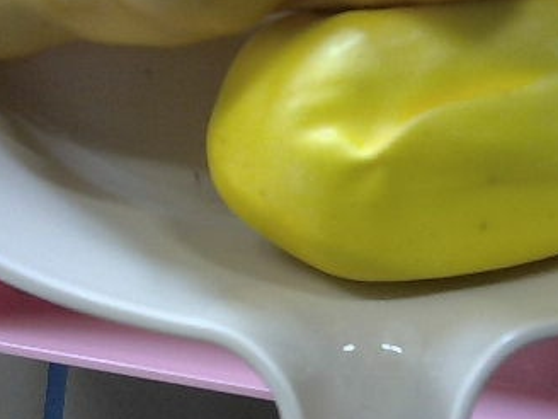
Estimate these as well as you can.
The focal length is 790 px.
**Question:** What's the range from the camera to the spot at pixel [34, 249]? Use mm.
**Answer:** I'd say 133 mm.

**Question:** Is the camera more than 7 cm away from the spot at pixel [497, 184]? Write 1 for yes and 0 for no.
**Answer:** 1

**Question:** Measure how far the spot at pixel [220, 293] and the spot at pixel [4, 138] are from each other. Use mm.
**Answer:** 58 mm or so.

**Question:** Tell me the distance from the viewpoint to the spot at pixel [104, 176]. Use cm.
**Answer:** 16.5 cm or so.

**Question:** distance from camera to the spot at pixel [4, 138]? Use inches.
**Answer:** About 6.2 in.

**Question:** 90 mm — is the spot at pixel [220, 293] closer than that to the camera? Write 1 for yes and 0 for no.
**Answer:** 0

